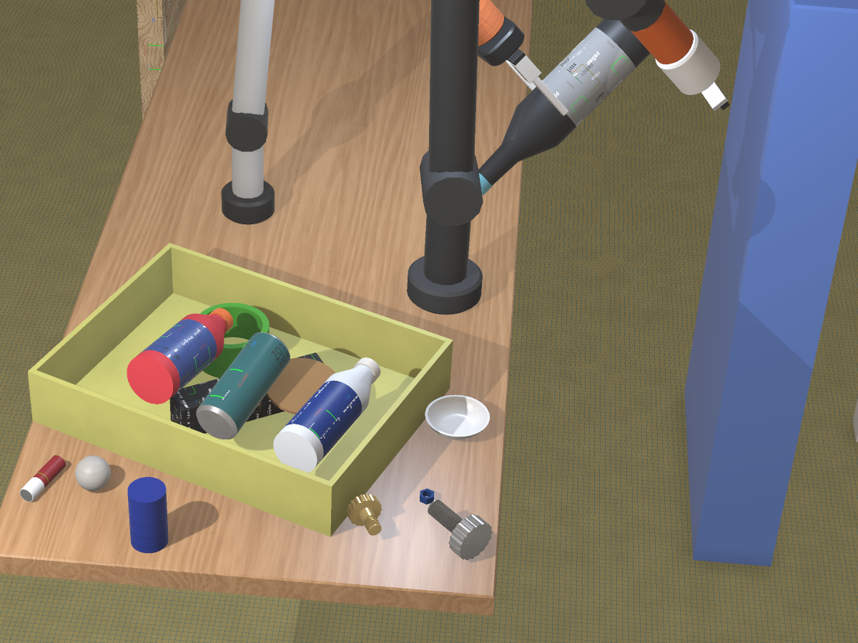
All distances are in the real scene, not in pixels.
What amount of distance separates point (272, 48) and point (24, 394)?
106.7 centimetres

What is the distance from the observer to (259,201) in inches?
102.68

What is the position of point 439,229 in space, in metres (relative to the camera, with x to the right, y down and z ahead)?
(0.013, -0.115, 2.427)

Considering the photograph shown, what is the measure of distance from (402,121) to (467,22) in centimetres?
61.1

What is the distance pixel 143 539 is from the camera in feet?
6.897

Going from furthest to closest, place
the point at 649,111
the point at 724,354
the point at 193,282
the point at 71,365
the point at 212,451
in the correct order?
1. the point at 649,111
2. the point at 724,354
3. the point at 193,282
4. the point at 71,365
5. the point at 212,451

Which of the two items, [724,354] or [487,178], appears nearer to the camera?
[487,178]

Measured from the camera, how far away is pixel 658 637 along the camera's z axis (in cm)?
330.5

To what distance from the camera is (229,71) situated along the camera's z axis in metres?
2.949

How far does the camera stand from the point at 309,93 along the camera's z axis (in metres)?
2.906

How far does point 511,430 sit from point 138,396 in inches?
62.03

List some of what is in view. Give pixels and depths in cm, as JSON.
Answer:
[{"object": "cylinder", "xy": [148, 514], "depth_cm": 208.0}, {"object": "bolt", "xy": [462, 530], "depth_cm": 210.4}]

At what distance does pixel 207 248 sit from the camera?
2576 mm

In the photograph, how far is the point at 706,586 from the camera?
3.408 metres

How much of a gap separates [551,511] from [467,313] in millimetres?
1129

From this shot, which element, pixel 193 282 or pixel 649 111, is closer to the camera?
pixel 193 282

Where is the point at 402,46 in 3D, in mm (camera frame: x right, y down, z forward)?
(-41, -432, 3036)

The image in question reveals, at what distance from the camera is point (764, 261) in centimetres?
305.7
